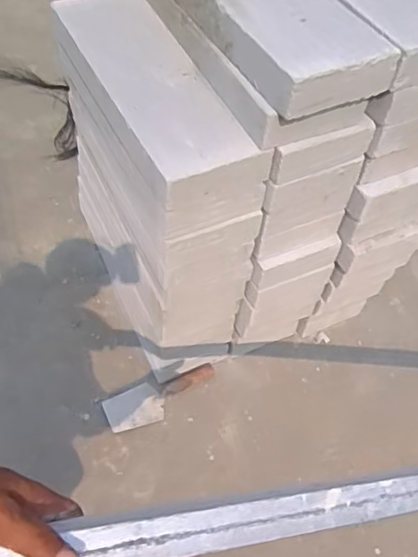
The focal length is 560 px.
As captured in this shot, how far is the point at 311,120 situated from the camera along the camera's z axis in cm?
90.8

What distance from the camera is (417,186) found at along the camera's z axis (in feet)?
3.792

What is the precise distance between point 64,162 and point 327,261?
1.130m

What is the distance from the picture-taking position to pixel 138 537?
17.12 inches

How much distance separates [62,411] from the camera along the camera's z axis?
4.832ft

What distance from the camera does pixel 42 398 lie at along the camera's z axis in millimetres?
1500

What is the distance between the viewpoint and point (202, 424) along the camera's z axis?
1.452 metres

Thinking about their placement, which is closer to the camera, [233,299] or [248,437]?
[233,299]

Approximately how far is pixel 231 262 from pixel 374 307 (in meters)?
0.722

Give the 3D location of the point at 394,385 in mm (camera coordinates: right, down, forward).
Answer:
(503, 290, 1560)

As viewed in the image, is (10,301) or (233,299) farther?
(10,301)

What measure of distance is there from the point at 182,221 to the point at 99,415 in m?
0.702

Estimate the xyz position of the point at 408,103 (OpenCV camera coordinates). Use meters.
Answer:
(0.343, -0.303, 0.968)

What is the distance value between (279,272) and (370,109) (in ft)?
1.315

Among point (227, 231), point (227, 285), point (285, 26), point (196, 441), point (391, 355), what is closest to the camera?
point (285, 26)

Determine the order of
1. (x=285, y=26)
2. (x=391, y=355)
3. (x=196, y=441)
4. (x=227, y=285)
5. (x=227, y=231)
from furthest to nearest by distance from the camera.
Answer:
(x=391, y=355)
(x=196, y=441)
(x=227, y=285)
(x=227, y=231)
(x=285, y=26)

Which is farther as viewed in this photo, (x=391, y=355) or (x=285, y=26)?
(x=391, y=355)

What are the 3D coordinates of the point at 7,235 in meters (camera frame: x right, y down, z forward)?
(-0.662, -0.143, 1.792)

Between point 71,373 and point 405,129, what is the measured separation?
1.043 metres

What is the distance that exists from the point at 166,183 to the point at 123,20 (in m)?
0.458

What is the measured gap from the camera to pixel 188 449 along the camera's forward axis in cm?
142.5

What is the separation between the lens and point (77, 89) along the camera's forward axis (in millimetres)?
1270

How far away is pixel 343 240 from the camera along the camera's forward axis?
1223 mm
